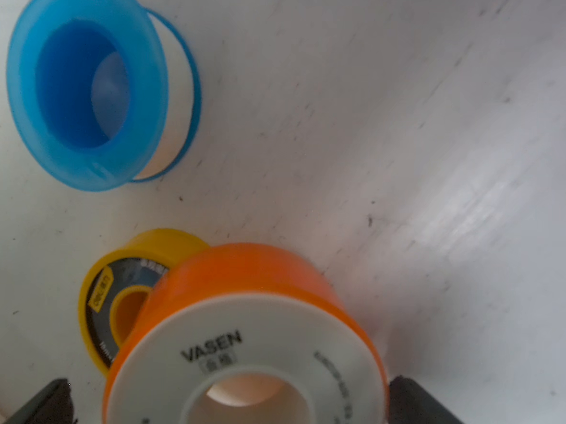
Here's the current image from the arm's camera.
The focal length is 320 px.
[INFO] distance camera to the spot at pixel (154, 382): 7.1 cm
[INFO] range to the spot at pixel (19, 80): 8.5 cm
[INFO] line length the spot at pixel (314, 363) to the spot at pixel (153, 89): 7.4 cm
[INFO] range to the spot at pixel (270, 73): 9.7 cm
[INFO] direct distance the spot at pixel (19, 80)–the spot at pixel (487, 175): 13.4 cm
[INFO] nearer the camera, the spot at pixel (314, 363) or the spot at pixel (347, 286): the spot at pixel (314, 363)
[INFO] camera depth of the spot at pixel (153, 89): 8.0 cm
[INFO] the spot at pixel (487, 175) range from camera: 9.5 cm
